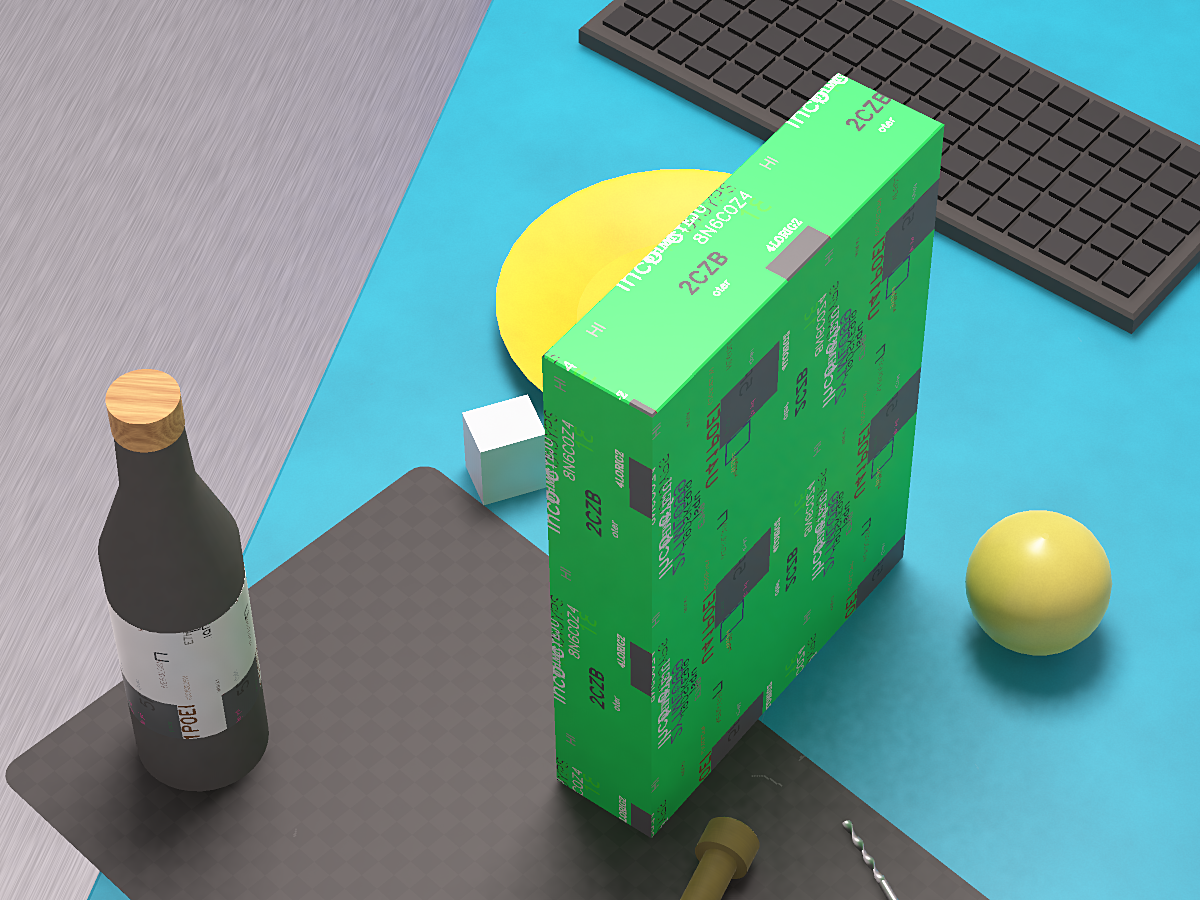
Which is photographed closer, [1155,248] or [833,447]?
[833,447]

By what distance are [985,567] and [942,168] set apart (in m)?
0.302

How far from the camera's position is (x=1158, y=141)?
1.682 metres

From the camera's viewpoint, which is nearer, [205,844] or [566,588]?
[566,588]

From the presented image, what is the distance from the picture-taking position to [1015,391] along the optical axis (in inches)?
62.55

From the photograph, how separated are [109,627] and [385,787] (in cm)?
114.7

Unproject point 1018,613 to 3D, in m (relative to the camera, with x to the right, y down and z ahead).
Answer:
(0.188, 0.074, 1.438)

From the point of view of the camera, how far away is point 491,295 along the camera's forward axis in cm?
163.6

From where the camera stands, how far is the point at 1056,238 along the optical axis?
1635 millimetres

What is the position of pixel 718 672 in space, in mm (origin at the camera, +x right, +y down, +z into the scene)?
(51, 97, 1387)

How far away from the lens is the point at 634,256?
1.648 m

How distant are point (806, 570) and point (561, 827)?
15.8 centimetres

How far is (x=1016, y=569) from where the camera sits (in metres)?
1.436

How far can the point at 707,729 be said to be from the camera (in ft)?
4.621

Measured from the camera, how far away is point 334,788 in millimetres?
1434

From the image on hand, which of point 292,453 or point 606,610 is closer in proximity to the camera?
point 606,610

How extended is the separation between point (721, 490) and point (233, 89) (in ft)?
5.729
